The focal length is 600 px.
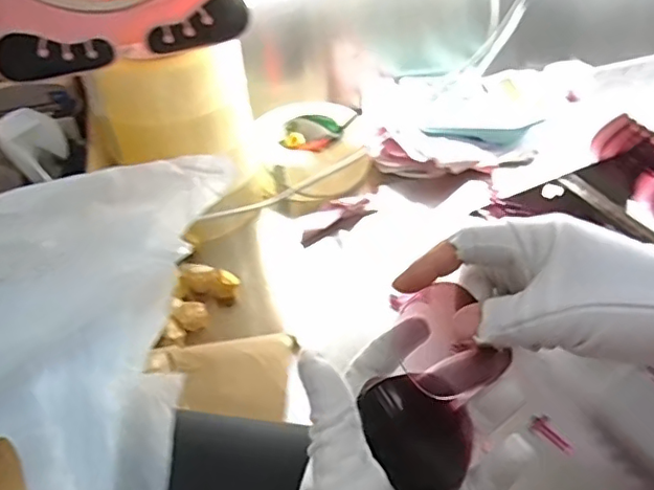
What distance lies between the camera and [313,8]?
0.645 meters

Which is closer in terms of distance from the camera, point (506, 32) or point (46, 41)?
point (46, 41)

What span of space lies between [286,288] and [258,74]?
27.3cm

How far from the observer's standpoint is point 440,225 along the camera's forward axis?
2.125 ft

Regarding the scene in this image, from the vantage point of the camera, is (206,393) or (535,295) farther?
(206,393)

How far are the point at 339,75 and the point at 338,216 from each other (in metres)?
0.244

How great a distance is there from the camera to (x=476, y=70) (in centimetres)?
73.3

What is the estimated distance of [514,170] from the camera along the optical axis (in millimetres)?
672

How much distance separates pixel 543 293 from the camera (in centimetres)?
25.5

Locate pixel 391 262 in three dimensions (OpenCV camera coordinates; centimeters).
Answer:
(7.2, 1.9, 66.3)

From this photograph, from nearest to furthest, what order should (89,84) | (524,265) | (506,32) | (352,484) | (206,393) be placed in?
(352,484)
(524,265)
(206,393)
(89,84)
(506,32)

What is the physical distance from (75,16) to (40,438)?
0.309 m

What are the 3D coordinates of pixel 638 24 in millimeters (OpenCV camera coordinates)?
(485, -343, 920)

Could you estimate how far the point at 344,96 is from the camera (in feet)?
2.477

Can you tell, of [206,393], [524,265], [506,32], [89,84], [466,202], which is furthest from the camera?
[506,32]

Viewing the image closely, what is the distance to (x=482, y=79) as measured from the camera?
2.373 feet

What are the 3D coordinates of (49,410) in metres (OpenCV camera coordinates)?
(-0.149, 0.089, 0.321)

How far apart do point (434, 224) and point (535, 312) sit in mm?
400

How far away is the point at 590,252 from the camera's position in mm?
258

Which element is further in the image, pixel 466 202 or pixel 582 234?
pixel 466 202

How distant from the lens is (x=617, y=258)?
0.255 meters

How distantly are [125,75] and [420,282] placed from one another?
32.6cm

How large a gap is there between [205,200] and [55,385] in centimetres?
14.8
